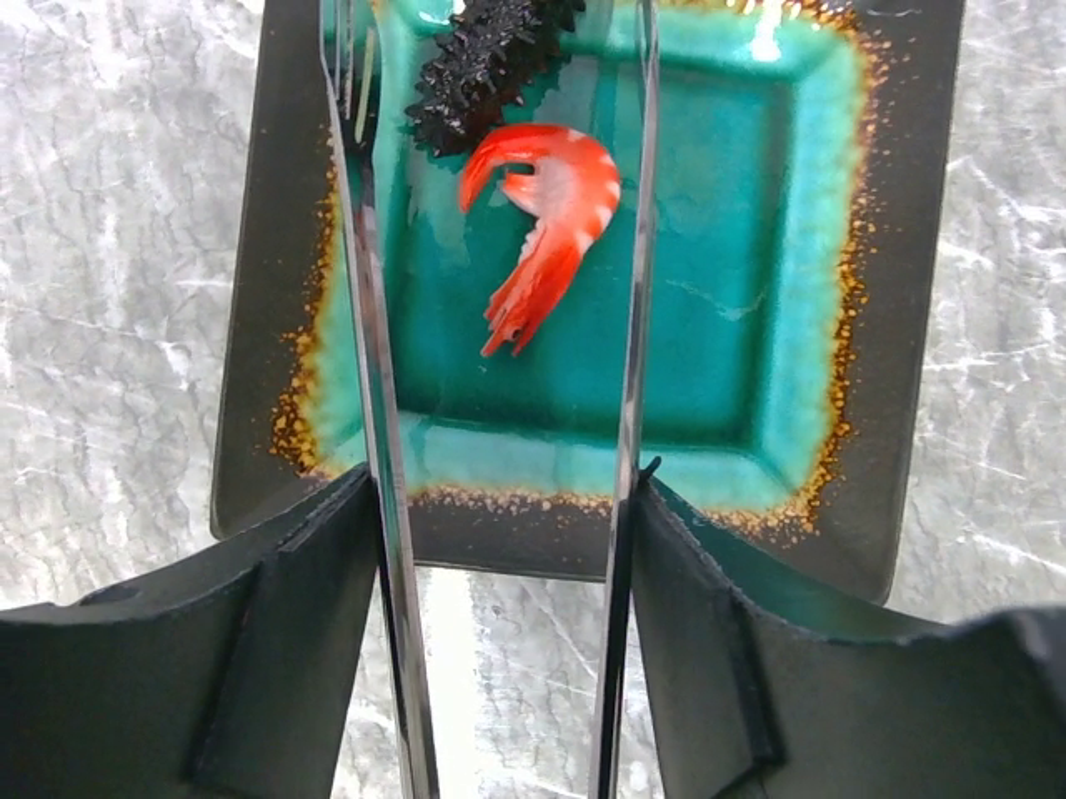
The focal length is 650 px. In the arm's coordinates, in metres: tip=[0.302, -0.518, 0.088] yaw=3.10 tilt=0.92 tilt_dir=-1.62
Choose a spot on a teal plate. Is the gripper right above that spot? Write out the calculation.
Teal plate: at (805, 117)
Going straight down, the gripper lands at: (511, 467)
Gap right in the image ≈ 0.092 m
Gap up in the image ≈ 0.112 m
Image right, in the arm's axes = (cos(yaw), sin(yaw)) = (cos(3.10), sin(3.10)) = (-0.999, 0.042)
Image up, in the arm's axes = (-sin(yaw), cos(yaw)) = (-0.042, -0.999)
Move = gap right × image right + gap up × image up = 0.092 × (-0.999, 0.042) + 0.112 × (-0.042, -0.999) = (-0.097, -0.108) m
Target = tip + move = (0.302, -0.518) + (-0.097, -0.108) = (0.205, -0.626) m
Length of the move = √((-0.097)² + (-0.108)²) = 0.145 m
Lined up (within 0.02 m)? 0.145 ≥ 0.02, so no
